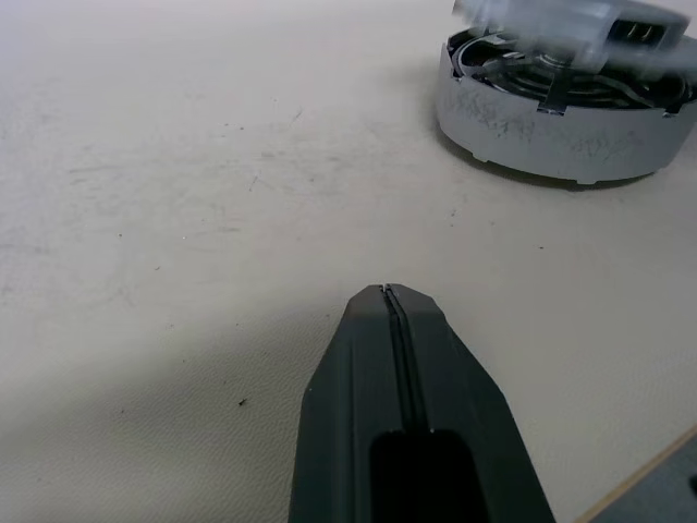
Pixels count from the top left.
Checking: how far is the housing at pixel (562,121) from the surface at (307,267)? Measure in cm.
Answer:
9.2
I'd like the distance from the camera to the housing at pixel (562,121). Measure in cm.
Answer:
13.4
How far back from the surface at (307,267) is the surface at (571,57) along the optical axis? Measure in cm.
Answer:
2.0
